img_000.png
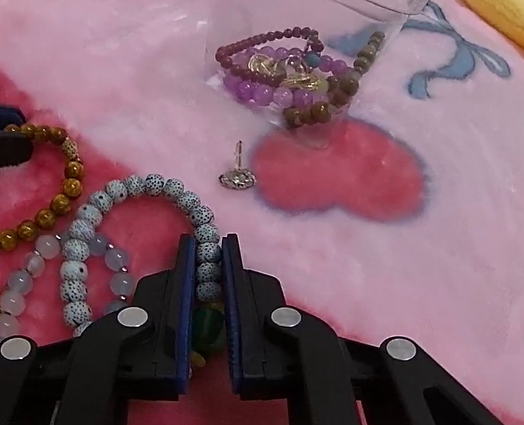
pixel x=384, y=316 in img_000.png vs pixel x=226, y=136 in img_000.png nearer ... pixel x=384, y=316 in img_000.png
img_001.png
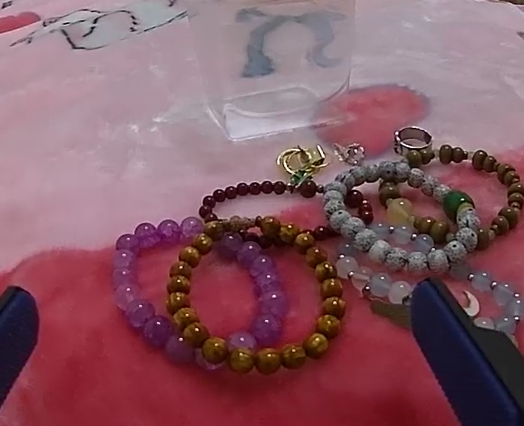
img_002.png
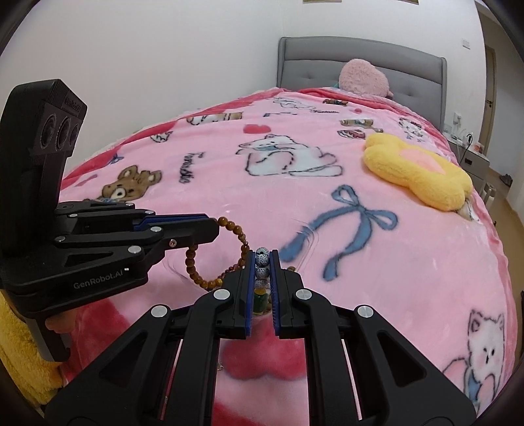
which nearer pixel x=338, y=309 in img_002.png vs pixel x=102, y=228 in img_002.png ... pixel x=338, y=309 in img_002.png
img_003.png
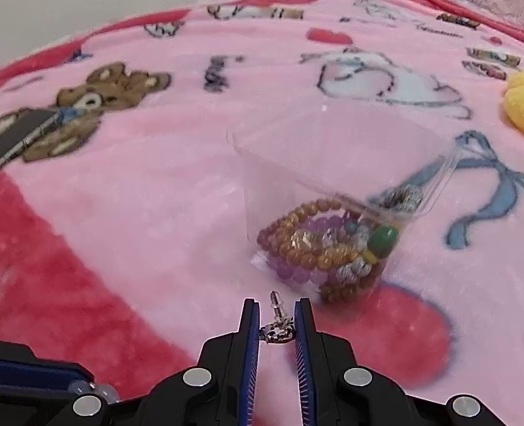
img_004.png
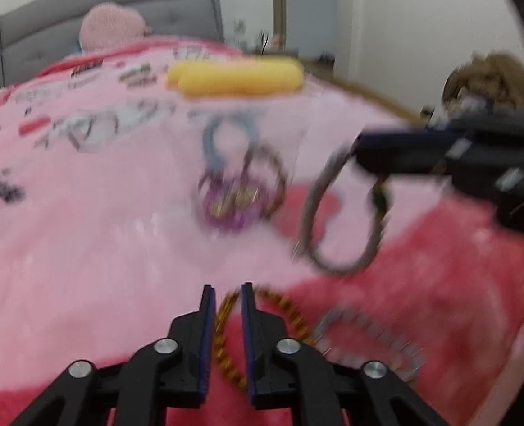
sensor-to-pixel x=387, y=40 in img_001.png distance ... 356 millimeters
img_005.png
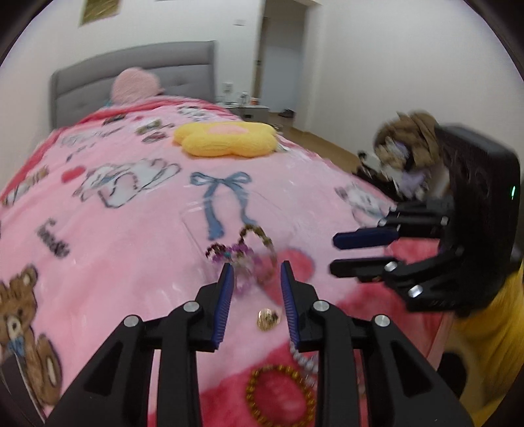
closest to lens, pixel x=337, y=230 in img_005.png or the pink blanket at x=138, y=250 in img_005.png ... the pink blanket at x=138, y=250 in img_005.png
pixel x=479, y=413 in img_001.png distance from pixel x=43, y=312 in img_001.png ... 144 millimeters
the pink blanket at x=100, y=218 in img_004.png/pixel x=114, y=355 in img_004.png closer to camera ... pixel x=114, y=355 in img_004.png
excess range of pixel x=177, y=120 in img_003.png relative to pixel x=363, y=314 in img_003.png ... 158 millimeters
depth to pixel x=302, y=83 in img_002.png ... 1533 millimeters
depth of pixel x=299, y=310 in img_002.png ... 72 millimeters
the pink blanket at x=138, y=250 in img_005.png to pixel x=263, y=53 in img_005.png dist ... 4003 millimeters
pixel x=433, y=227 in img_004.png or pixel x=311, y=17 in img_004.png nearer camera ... pixel x=433, y=227 in img_004.png
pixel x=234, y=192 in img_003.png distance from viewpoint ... 243 millimeters
